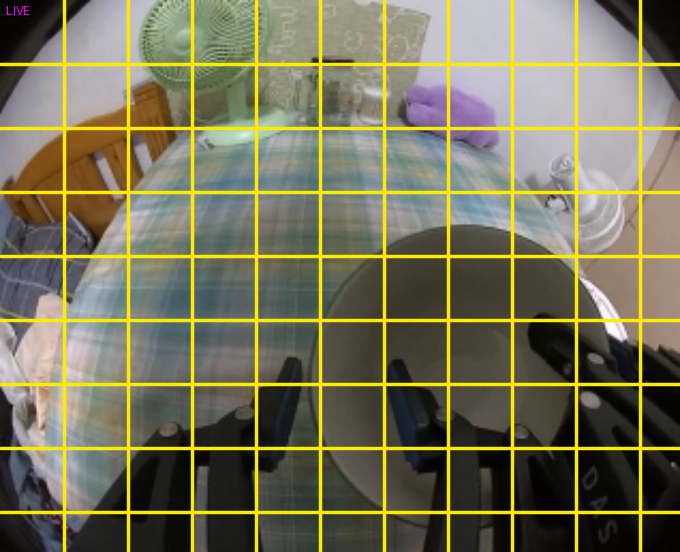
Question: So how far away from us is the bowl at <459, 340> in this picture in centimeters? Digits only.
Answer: 13.2

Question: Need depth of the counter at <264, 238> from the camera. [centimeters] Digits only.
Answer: 24.1

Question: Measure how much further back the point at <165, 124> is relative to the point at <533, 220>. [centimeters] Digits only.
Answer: 6.7

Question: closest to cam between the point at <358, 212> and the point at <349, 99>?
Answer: point at <358, 212>

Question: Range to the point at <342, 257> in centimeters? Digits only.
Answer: 23.7

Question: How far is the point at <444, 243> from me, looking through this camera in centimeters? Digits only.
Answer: 11.3

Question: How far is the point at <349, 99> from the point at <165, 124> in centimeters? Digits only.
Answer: 41.5

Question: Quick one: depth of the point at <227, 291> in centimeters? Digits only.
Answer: 20.7

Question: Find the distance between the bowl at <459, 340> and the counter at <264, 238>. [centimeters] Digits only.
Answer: 19.5

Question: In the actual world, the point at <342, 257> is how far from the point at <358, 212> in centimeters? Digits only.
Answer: 6.7

